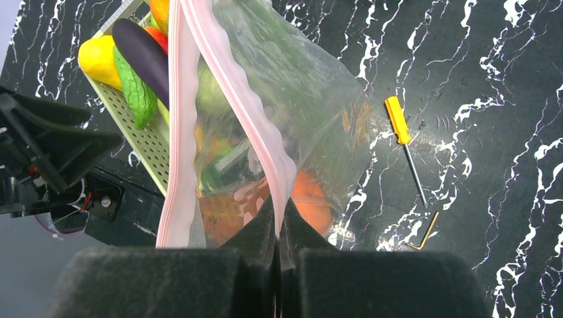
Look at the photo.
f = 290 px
What's the depth of the spot at pixel (27, 34) in this frame? -> 58.3 centimeters.
In terms of distance to the camera, which is greater: the spot at pixel (368, 189) or the spot at pixel (279, 216)? -> That would be the spot at pixel (368, 189).
From the camera, how far is the spot at pixel (67, 210)? -> 51.8 centimeters or so.
Is the spot at pixel (289, 227) nearer the camera than the spot at pixel (342, 48), or is it the reverse? -> The spot at pixel (289, 227) is the nearer one.
How far into the scene is the spot at pixel (103, 31), counting from the camera? -> Depth: 43.6 centimeters.
